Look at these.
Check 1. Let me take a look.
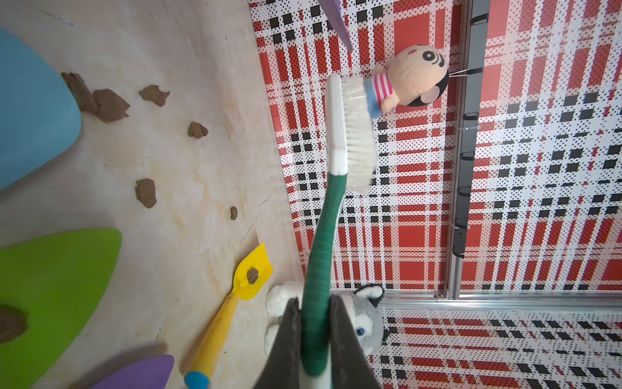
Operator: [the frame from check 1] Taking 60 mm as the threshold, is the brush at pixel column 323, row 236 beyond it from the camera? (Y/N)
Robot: Y
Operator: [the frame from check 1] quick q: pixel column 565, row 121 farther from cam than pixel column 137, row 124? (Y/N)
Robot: Y
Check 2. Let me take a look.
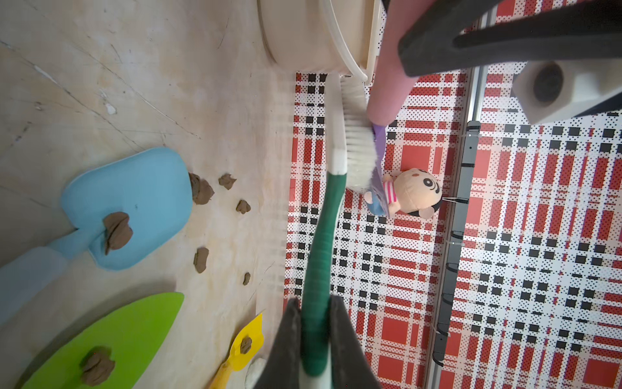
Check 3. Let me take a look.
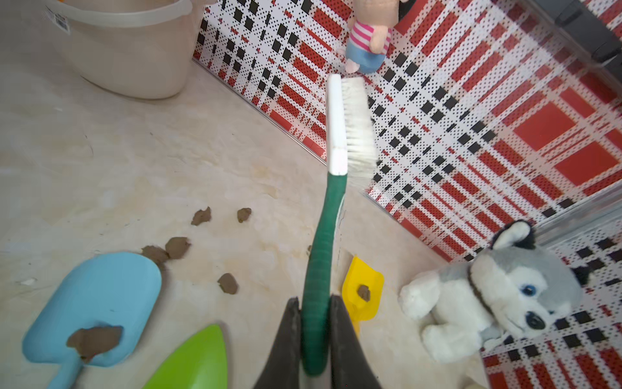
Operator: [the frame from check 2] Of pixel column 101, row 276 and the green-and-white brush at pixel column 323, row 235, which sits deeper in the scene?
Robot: pixel column 101, row 276
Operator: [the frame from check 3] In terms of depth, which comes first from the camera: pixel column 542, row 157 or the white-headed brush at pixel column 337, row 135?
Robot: the white-headed brush at pixel column 337, row 135
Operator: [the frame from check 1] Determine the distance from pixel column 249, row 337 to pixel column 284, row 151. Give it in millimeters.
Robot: 433 mm
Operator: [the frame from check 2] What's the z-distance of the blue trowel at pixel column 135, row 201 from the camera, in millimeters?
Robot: 164 mm
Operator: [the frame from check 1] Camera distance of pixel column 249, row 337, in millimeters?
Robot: 363 mm
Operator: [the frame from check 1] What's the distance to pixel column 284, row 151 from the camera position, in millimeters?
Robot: 636 mm
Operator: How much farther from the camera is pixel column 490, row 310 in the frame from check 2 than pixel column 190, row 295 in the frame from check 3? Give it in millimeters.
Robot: 353 mm
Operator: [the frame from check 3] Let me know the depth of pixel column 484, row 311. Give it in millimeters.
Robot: 319 mm
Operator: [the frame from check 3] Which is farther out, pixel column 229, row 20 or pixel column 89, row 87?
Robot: pixel column 229, row 20
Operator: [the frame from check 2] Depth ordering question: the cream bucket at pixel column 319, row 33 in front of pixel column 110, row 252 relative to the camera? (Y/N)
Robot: N
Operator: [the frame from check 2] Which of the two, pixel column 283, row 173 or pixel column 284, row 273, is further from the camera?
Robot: pixel column 284, row 273
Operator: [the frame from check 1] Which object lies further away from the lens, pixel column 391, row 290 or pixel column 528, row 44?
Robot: pixel column 391, row 290
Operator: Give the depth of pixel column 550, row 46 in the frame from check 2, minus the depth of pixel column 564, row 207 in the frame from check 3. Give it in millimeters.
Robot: -426 mm
